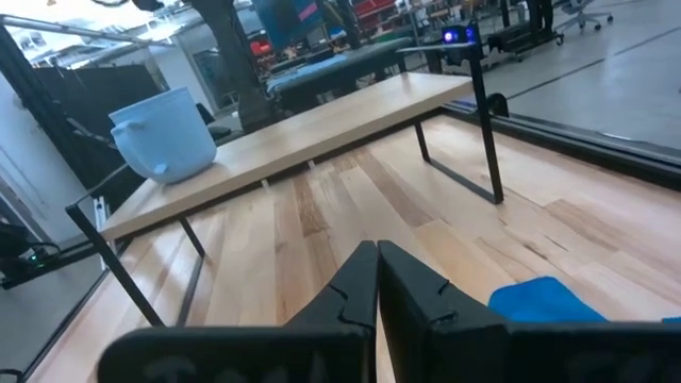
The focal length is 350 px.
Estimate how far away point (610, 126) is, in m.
2.13
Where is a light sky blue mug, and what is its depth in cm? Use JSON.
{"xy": [162, 136], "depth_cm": 34.9}
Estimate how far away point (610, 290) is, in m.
0.26
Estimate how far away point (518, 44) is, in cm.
360.7
